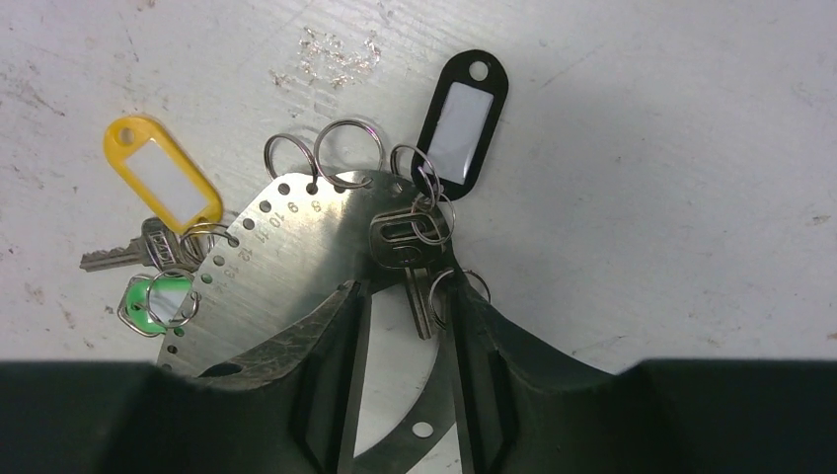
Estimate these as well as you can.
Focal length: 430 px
Right or left? Which way must the yellow-tagged key near (146,157) be moved for it to appear horizontally centred in the photo?
Answer: right
To get the yellow-tagged key near (146,157) over to the white label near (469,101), would it have to go right or left in the image?
Answer: right
Which direction, right or left, gets the black tag over to the green-tagged key near (173,286)?
Answer: left
To put the black tag at the green-tagged key near (173,286), which way in the frame must it move? Answer with up or down.
Answer: down
